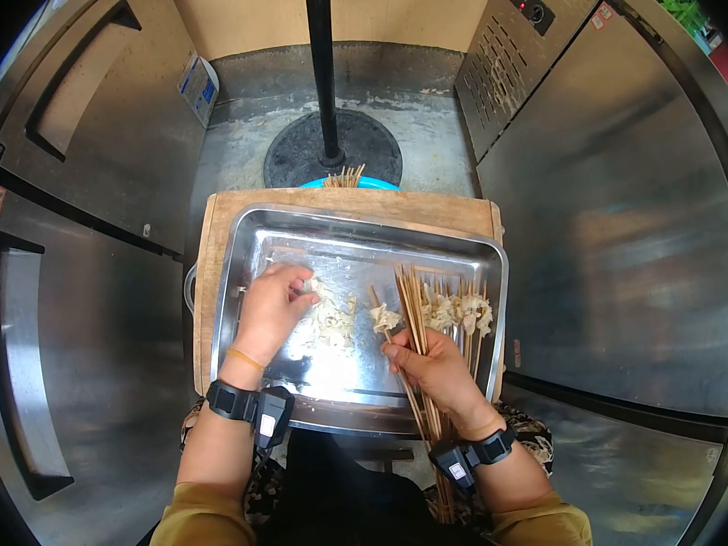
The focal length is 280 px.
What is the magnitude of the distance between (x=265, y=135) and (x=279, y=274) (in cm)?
71.3

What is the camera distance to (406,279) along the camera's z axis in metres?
0.307

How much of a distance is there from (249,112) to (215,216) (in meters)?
0.644

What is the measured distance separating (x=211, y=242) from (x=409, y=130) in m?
0.749

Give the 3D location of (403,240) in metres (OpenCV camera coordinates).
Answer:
(0.057, -0.047, 0.399)

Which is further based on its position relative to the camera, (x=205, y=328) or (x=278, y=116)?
(x=278, y=116)

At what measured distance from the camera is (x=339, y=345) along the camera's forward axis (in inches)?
14.85

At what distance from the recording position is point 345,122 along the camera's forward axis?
79.3cm

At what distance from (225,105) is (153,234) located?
61.7cm

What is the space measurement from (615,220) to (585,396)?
16.50 inches

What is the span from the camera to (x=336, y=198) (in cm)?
41.2

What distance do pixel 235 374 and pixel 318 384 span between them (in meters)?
0.302

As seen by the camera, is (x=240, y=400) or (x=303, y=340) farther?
(x=303, y=340)

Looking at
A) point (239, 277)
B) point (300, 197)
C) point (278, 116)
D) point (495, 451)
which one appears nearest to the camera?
point (495, 451)

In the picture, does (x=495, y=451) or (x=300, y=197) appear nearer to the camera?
(x=495, y=451)

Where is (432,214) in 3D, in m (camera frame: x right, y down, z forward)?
(0.106, -0.090, 0.417)

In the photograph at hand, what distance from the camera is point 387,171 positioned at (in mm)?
773

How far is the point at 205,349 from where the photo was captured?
36.9 cm

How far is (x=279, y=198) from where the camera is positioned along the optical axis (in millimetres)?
409

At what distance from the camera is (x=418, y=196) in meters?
0.423

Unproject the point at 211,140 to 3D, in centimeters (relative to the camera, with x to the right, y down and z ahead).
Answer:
(-54.0, -47.1, 80.7)

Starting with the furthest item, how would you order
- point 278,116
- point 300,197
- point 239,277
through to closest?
point 278,116
point 300,197
point 239,277

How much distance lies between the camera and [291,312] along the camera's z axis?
1.013ft
